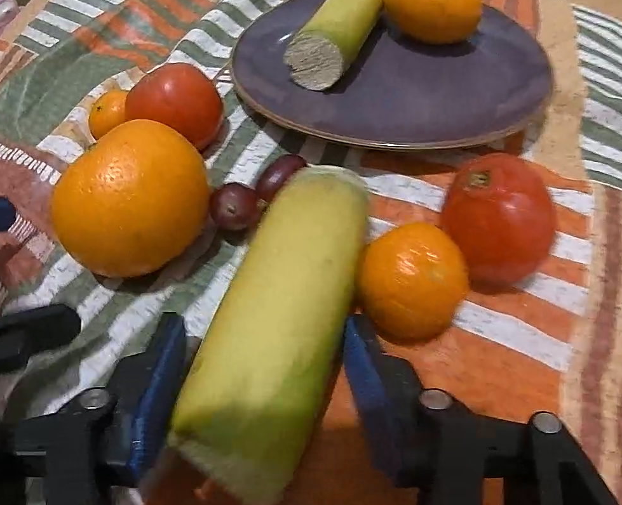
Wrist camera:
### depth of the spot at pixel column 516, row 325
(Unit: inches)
5 inches.

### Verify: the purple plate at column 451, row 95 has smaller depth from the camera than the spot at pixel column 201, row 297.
No.

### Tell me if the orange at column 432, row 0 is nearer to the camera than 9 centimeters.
No.

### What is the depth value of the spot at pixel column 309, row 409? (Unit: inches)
4 inches.

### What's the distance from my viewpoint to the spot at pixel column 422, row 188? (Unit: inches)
6 inches.

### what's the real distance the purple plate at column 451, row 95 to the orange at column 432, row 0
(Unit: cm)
6 centimeters.

